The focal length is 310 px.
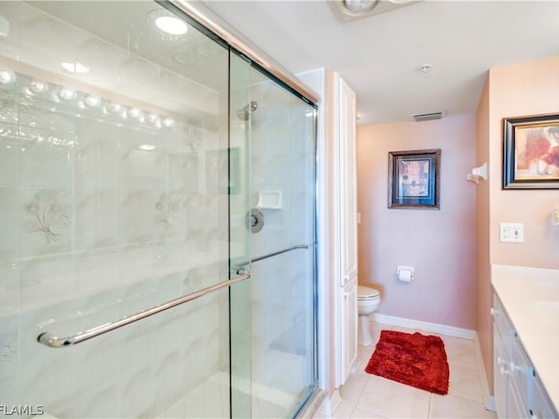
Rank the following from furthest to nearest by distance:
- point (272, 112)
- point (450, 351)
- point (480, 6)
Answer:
point (450, 351) > point (272, 112) > point (480, 6)

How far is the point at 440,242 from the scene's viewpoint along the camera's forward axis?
118 inches

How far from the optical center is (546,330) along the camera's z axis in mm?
1133

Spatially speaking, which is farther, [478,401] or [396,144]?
[396,144]

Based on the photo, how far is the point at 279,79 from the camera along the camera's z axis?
68.2 inches

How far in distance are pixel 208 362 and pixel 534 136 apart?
2413mm

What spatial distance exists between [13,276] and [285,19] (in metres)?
1.59

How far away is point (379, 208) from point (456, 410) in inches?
73.3

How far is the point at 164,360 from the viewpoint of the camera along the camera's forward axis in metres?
1.87

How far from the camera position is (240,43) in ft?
4.64

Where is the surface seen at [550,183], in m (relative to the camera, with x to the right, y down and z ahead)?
(1.54, -0.14, 1.72)

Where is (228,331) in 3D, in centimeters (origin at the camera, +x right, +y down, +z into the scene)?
(-32, 76, 195)

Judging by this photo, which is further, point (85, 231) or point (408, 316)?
point (408, 316)

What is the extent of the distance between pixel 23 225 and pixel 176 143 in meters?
0.87

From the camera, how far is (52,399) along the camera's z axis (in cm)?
143

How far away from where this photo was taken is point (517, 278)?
179cm

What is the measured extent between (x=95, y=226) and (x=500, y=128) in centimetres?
233

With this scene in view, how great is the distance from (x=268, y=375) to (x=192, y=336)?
21.6 inches

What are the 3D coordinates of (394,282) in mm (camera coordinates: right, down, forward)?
(1205, 761, 3232)

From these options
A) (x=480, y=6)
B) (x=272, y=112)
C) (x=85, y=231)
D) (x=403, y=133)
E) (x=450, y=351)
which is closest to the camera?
(x=480, y=6)

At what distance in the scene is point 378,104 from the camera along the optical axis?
8.59 feet

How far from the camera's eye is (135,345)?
1.74m

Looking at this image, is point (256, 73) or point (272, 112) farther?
point (272, 112)
